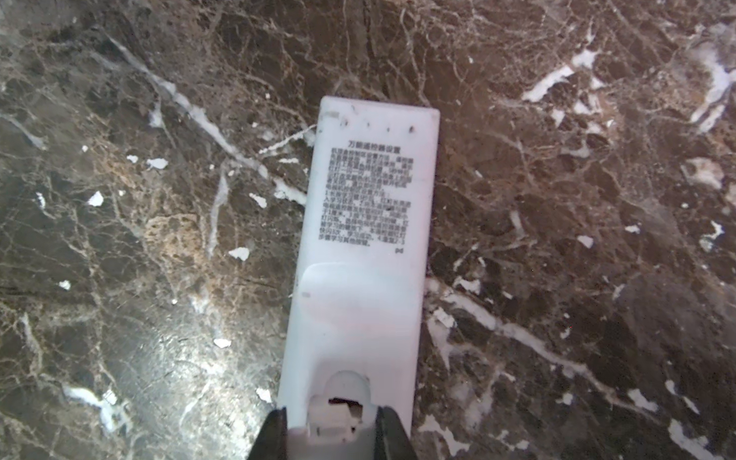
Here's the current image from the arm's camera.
Query: Give the depth of the point at 120,420 relative to the camera. Measure in centimeters. Format: JSON
Result: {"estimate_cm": 12.5}
Query: Give me the depth of the point at 509,46. Measure in centimeters. Format: JSON
Result: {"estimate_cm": 16.6}
Query: Which one's nearer, the point at 300,421 or the point at 632,163? Format: JSON
Result: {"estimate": "point at 300,421"}
Query: I want to know how far the point at 49,124 is from the camera. Measure in centimeters. Format: JSON
Result: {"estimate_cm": 14.1}
Query: For this image, determine the depth of the point at 591,210. Measure in centimeters. Format: JSON
Result: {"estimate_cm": 15.6}
Query: Estimate the real-world distance between the point at 300,421 and the point at 120,420. Measure in centimeters. Format: JSON
Result: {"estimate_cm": 7.8}
Query: how far is it the point at 49,124 to the point at 509,46
Measure in centimeters. Format: JSON
Result: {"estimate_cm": 21.6}
